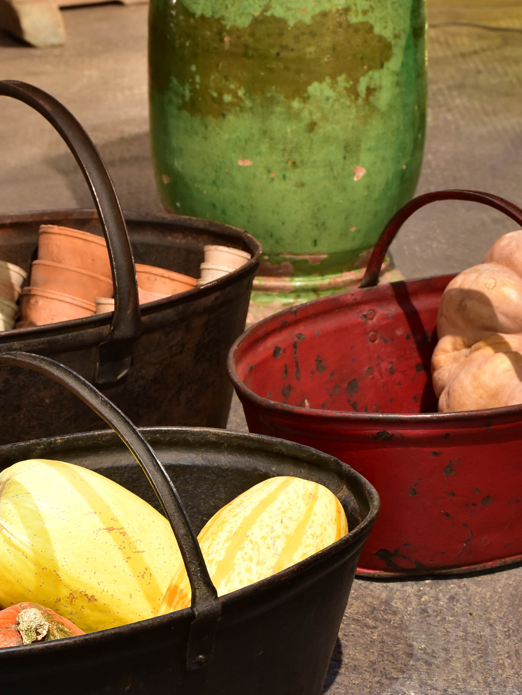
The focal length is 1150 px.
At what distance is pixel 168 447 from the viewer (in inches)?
58.9

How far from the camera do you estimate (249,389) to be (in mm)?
1667

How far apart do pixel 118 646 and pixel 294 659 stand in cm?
25

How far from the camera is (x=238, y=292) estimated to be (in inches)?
72.1

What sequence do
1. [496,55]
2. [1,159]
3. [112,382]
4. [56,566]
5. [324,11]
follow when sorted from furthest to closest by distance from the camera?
[496,55] → [1,159] → [324,11] → [112,382] → [56,566]

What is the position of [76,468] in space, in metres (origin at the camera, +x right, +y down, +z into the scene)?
(-0.22, 0.14, 1.34)

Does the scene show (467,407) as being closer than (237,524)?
No

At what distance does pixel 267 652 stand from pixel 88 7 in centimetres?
483

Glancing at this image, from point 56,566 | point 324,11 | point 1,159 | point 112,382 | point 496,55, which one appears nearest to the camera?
point 56,566

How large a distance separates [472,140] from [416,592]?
2.43 meters

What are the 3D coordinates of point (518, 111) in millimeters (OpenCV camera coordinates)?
(908, -835, 4127)

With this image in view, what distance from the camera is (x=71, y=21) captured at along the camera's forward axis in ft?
17.2

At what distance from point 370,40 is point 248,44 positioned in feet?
0.81

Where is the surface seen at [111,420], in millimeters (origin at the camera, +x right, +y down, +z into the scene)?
(-150, 74, 1149)

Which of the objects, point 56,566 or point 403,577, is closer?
point 56,566

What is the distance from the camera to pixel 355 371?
197 centimetres

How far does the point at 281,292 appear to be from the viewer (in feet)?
8.13

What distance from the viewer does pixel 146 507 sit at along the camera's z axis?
1351mm

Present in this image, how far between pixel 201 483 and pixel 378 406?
0.60 meters

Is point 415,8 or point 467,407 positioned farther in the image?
point 415,8

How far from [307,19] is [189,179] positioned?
41 centimetres

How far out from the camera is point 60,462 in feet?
4.42

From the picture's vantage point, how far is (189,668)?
1.13m
